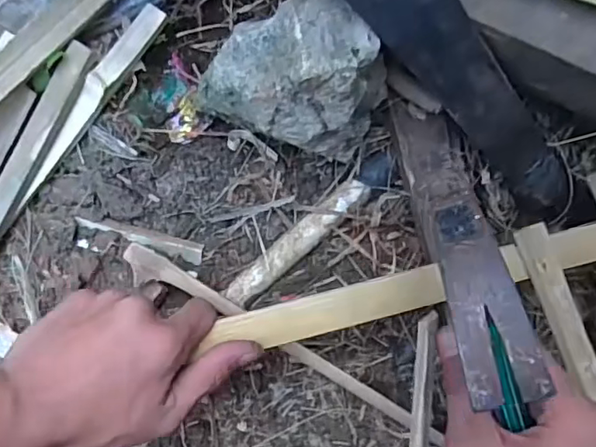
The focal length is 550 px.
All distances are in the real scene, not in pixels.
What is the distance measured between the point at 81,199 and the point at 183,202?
6.9cm

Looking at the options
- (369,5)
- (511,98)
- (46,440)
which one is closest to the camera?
(46,440)

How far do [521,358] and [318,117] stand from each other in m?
0.175

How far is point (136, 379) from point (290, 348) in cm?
12.6

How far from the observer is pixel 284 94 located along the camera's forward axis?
306 millimetres

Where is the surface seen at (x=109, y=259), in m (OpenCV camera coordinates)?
(-0.131, 0.025, 0.369)

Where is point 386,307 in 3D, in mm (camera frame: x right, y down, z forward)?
(52, 51, 330)

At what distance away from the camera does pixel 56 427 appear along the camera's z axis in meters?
0.249

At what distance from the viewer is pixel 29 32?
32.3cm

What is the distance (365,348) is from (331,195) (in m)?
0.114

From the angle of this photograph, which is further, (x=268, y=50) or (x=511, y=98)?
(x=511, y=98)

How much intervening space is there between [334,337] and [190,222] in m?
0.133

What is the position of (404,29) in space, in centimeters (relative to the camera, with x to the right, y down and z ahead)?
(5.5, -10.1, 29.9)

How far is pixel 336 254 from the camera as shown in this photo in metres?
0.391

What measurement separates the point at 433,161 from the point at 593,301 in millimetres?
179

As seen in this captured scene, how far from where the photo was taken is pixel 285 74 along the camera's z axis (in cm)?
29.7

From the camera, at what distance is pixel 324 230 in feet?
1.260

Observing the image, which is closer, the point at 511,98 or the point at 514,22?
the point at 514,22

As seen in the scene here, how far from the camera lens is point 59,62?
13.33 inches

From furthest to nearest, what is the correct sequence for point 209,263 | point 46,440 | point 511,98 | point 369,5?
point 209,263
point 511,98
point 369,5
point 46,440

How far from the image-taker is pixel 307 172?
387 mm

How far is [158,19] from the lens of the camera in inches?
13.70

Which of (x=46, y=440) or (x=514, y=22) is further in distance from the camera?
(x=514, y=22)
